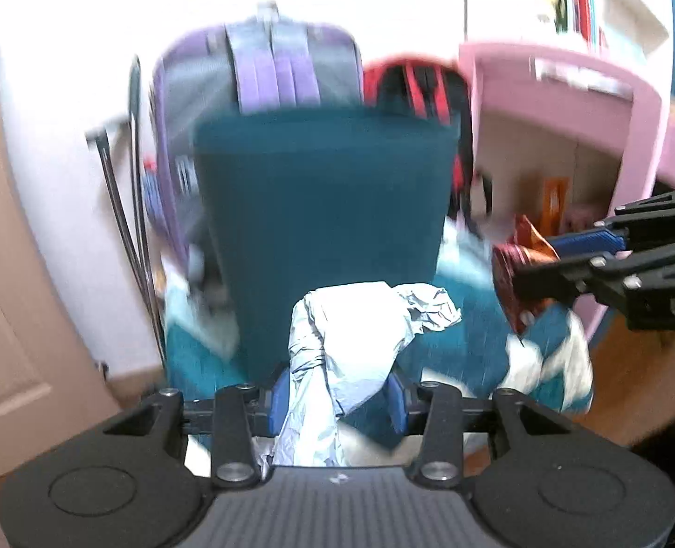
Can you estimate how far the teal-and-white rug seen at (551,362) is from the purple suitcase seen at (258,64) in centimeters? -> 63.2 centimetres
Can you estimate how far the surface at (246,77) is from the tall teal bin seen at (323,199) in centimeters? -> 26.2 centimetres
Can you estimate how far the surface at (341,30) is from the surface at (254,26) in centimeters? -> 12.5 centimetres
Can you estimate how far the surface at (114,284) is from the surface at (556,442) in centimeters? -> 76.8 centimetres
